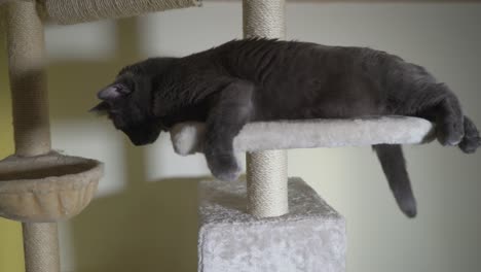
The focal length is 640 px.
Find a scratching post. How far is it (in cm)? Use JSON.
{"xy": [267, 183], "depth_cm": 111.8}
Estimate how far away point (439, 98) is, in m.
0.958
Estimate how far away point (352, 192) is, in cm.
149.2
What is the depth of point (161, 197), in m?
1.472
